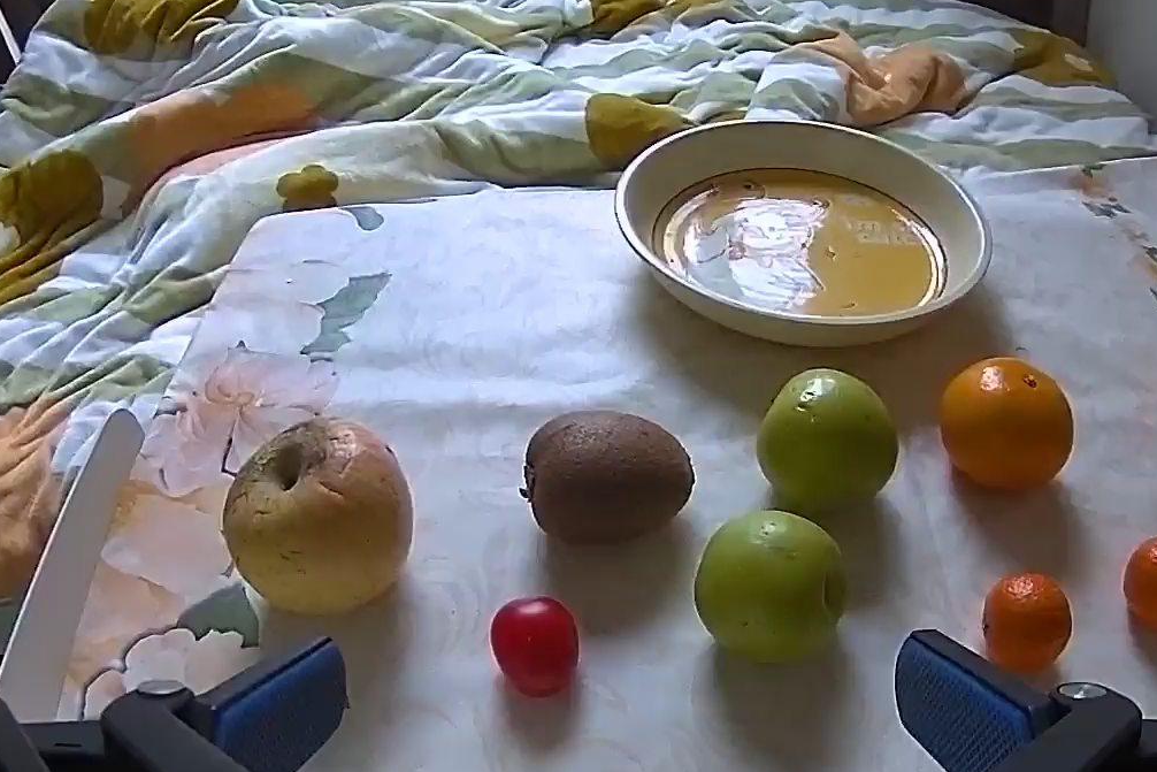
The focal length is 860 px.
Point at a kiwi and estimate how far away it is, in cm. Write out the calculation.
Location: (608, 475)
Edges: (525, 478), (694, 478)
Size in pixels = 694 - 525 = 169 px
Real size ≈ 6.2 cm
Distance = focal length · real size / size in pixels = 860 · 6.2 / 169 = 31.6 cm
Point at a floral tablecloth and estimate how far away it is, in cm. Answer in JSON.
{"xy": [503, 331], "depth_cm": 40.8}
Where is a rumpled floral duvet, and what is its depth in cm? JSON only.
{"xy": [158, 127], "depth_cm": 84.4}
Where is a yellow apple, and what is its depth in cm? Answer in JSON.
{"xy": [316, 516], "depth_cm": 26.6}
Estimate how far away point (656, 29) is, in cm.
110.7
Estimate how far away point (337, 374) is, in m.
0.392
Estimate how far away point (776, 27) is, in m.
1.038
